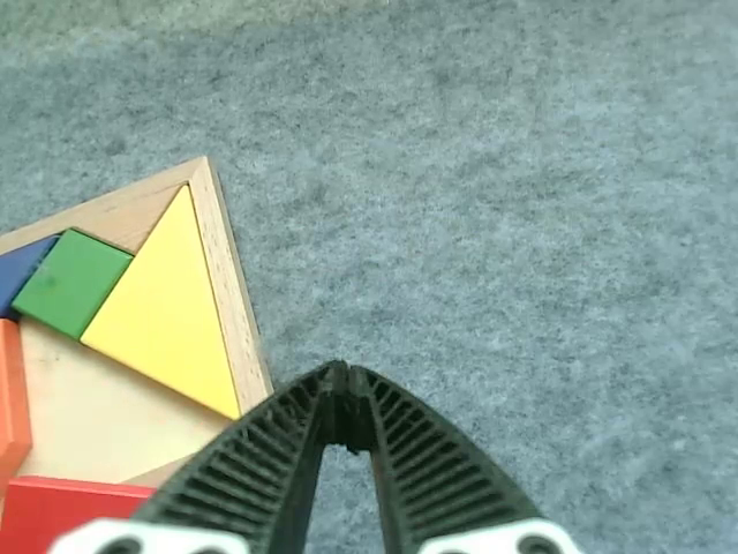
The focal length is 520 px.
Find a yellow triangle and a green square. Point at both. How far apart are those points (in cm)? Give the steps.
Yellow triangle: at (163, 305), depth: about 17.9 cm
Green square: at (73, 283), depth: about 18.8 cm
Offset in the image plane: about 3.7 cm
Depth offset = 18.8 - 17.9 = 0.9 cm
Distance = sqrt(offset in the image plane^2 + depth offset^2) = sqrt(3.7^2 + 0.9^2) = 3.8 cm
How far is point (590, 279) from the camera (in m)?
0.169
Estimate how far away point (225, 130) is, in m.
0.222
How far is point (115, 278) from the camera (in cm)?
18.6
